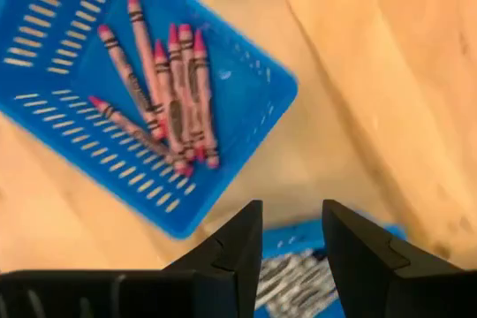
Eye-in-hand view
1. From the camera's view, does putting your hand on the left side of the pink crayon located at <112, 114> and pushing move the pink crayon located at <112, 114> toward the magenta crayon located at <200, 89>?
yes
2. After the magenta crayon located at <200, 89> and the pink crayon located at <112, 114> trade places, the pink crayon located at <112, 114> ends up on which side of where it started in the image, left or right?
right
